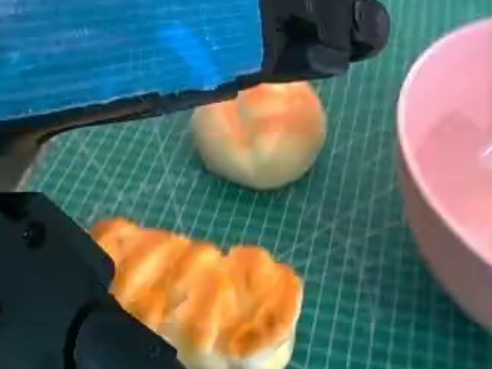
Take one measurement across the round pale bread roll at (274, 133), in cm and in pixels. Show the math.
Physical size ≈ 7.4 cm
Opposite edges: (204, 160), (324, 115)
Size in pixels = √((324 - 204)² + (160 - 115)²) = 128 px
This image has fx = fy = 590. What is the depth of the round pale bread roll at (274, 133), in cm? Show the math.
Distance = focal length × physical size / size in pixels = 590 × 7.4 / 128 = 34.1 cm
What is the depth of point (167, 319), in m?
0.24
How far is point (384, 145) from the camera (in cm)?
37.4
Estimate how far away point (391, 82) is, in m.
0.41
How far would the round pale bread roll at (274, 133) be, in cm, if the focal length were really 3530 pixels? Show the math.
Distance = focal length × physical size / size in pixels = 3530 × 7.4 / 128 = 204.1 cm
